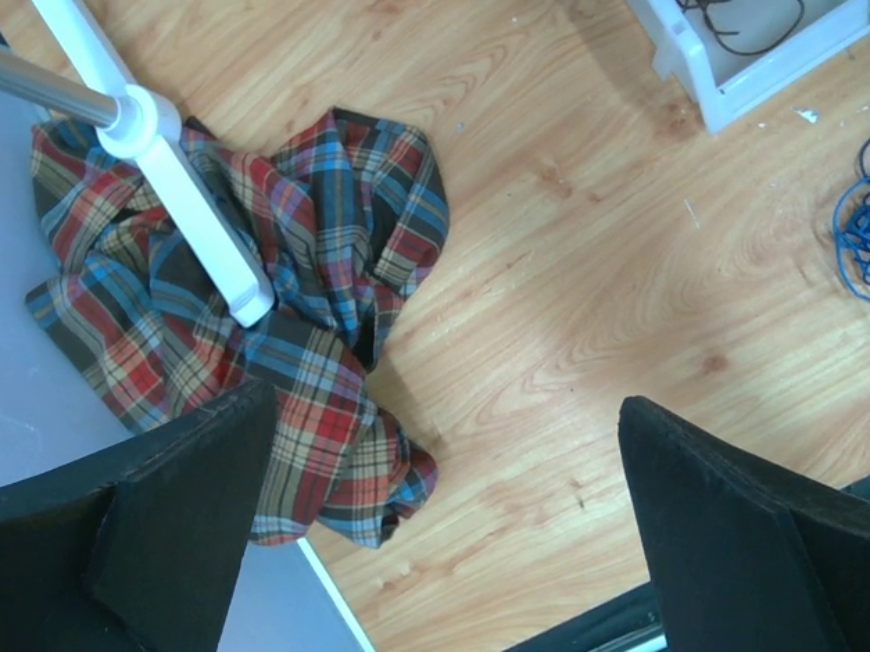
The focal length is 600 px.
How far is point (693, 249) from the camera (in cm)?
41.1
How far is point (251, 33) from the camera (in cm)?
46.9
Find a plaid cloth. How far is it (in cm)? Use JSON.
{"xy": [336, 211], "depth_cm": 41.3}
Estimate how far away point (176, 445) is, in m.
0.099
